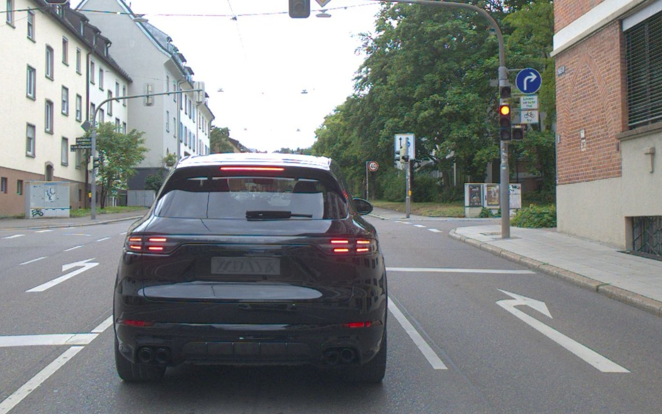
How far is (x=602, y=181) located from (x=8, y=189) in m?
30.0

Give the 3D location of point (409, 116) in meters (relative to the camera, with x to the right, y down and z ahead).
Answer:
(4.16, -4.55, 42.99)

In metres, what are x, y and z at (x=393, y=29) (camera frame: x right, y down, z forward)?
(3.61, -9.73, 46.51)

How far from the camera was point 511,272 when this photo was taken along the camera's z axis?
45.3 ft

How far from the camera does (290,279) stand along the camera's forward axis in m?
5.33

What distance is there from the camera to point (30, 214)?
123 feet

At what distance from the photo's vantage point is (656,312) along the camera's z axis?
379 inches

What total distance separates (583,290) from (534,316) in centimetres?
268

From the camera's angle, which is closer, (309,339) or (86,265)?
(309,339)

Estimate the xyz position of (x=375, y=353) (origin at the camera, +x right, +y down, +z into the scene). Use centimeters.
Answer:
(29, 91, 540)

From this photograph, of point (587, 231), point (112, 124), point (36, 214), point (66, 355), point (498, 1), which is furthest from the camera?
point (112, 124)

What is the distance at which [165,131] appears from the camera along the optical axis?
68.4 meters

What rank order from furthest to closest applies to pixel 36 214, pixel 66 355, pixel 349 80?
1. pixel 349 80
2. pixel 36 214
3. pixel 66 355

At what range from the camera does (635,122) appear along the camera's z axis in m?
16.0

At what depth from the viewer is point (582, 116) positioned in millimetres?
18465

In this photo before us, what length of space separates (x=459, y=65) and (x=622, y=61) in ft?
85.3

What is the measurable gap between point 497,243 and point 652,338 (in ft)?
32.5

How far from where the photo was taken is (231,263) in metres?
5.30

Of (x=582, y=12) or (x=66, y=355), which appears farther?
(x=582, y=12)

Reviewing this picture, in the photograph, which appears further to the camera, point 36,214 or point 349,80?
point 349,80

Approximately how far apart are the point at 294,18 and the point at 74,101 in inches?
1368

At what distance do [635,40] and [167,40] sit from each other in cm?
5807

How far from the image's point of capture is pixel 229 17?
27.6 meters
